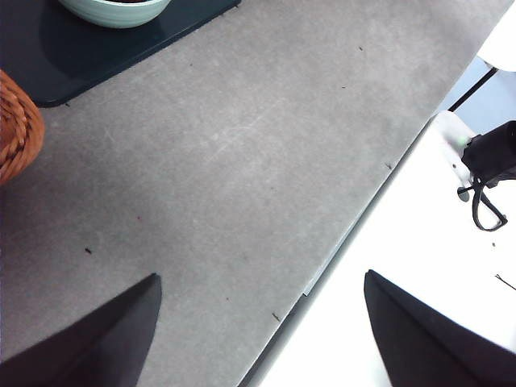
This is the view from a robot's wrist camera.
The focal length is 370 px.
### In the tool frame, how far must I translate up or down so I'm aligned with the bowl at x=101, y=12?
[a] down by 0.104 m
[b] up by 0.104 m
[b] up by 0.104 m

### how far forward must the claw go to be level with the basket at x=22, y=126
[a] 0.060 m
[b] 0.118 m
[b] 0.118 m

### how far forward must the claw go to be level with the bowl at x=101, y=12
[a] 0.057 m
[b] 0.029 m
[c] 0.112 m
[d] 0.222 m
[d] 0.222 m

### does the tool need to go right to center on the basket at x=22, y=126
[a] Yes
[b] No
[b] No

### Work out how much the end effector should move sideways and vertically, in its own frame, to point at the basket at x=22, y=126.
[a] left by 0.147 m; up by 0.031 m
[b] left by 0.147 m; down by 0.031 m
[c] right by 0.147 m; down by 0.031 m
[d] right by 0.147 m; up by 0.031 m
[a] left by 0.147 m; up by 0.031 m

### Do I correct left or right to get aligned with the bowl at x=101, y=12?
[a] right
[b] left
[b] left

